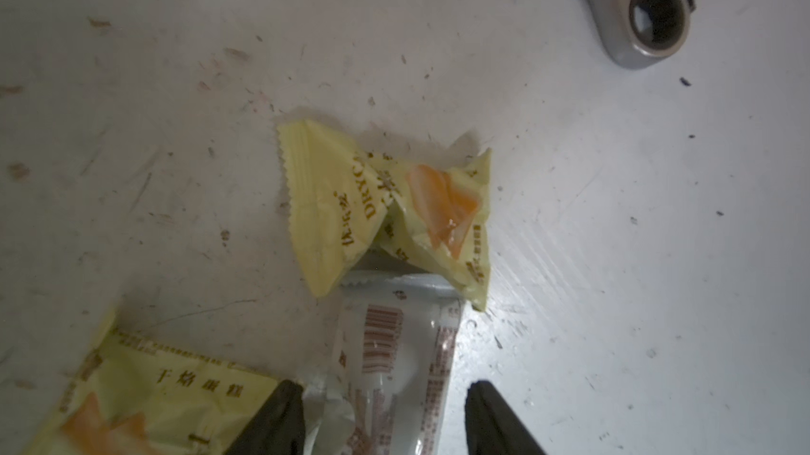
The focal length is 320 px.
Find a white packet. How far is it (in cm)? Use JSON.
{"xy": [377, 440], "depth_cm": 10.4}
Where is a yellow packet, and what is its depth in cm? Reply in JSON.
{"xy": [364, 198], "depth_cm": 8.9}
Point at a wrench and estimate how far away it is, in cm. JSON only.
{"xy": [641, 11], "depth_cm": 12.5}
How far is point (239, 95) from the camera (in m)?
0.11
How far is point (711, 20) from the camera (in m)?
0.14
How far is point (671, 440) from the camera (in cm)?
14.0
